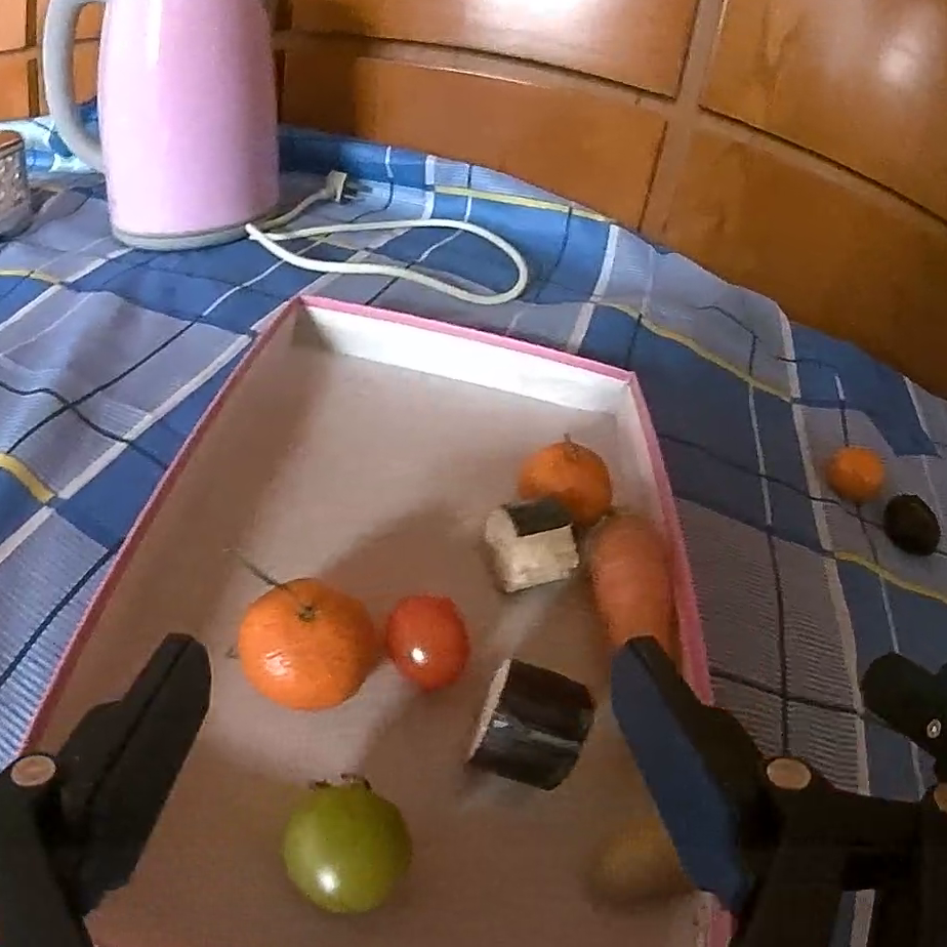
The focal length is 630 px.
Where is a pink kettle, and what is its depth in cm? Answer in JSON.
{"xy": [183, 94], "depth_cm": 36.5}
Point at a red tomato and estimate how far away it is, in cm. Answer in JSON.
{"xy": [426, 642], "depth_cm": 18.1}
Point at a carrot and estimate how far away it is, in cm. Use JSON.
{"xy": [631, 576], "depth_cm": 21.0}
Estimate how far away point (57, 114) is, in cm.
39.0
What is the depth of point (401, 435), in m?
0.29
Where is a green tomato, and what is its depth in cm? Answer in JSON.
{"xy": [346, 848], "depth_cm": 12.3}
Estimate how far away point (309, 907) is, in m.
0.14
